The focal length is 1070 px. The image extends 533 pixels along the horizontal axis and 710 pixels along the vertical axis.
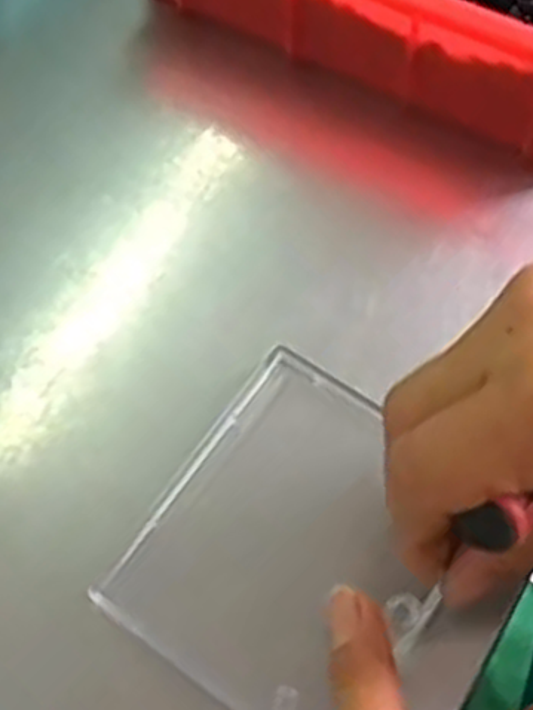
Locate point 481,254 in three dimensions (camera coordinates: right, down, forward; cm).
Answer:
(7.2, -3.4, 35.9)

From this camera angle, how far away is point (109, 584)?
0.31m

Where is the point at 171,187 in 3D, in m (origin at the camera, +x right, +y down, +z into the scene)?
(-0.033, -0.059, 0.377)

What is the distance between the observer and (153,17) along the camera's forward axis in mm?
413

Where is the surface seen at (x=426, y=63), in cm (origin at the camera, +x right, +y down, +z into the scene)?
(5.4, -9.9, 36.4)

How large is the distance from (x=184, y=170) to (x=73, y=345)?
76mm

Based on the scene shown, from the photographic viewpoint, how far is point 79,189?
0.38 meters

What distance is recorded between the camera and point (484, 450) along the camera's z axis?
23.6 centimetres

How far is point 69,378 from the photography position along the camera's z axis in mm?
348

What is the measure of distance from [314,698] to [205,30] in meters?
0.25

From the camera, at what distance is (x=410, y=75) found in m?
0.37

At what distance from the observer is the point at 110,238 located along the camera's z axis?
1.213ft

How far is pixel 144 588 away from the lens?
0.31 meters

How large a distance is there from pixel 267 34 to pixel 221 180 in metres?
0.06

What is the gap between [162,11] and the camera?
41.4 centimetres

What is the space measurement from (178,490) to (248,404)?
3.5 cm

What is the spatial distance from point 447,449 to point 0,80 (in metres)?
0.25
